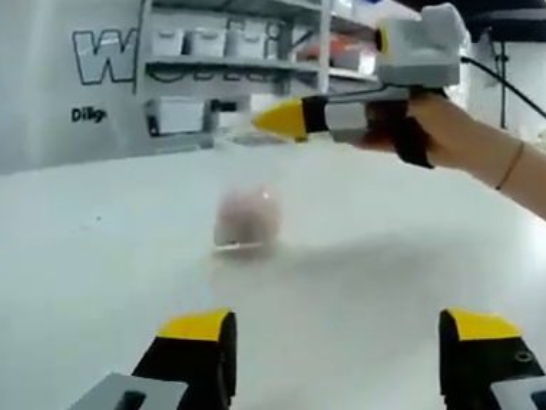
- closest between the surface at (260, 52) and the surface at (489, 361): The surface at (489, 361)
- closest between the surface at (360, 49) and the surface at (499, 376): The surface at (499, 376)
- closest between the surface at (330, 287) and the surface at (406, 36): The surface at (406, 36)
